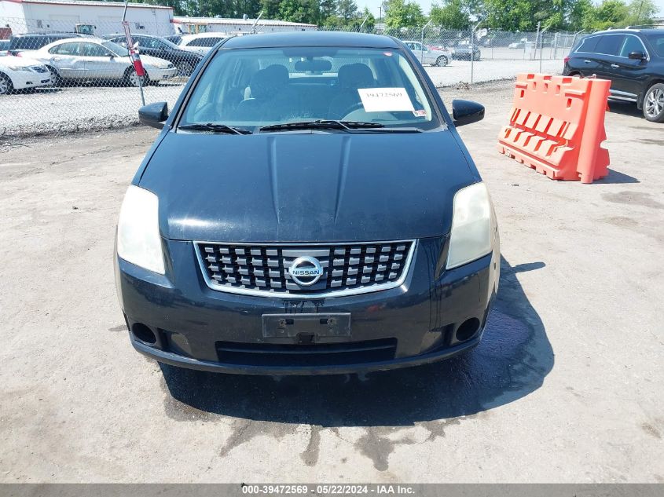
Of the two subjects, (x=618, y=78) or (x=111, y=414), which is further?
(x=618, y=78)

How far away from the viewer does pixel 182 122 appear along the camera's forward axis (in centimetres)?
335

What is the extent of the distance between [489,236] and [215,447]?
160 cm

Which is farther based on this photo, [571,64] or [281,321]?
[571,64]

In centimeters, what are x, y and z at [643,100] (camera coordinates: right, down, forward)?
(662, -315, 1147)

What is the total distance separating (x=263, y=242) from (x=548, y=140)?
603 cm

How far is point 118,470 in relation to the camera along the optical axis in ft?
7.56

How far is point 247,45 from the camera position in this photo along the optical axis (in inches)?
156

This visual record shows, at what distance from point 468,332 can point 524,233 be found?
2754mm

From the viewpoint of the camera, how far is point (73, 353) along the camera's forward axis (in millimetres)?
3162

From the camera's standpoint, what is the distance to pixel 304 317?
226cm

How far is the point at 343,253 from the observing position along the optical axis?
7.55ft

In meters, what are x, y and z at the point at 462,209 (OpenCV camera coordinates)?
(0.62, -0.19, 2.56)

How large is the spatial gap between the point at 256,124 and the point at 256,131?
0.13 metres

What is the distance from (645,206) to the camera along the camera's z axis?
579 centimetres

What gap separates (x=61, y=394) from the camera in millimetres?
2803

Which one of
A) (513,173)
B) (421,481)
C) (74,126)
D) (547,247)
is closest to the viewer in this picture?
(421,481)

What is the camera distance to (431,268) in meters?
2.34

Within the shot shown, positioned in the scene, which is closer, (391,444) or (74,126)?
(391,444)

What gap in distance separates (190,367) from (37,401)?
3.07 ft

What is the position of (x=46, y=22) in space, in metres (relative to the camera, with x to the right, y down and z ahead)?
(-18.85, -14.96, 35.72)

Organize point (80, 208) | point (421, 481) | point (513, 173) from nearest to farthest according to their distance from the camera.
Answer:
point (421, 481) < point (80, 208) < point (513, 173)

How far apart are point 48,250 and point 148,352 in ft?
8.95
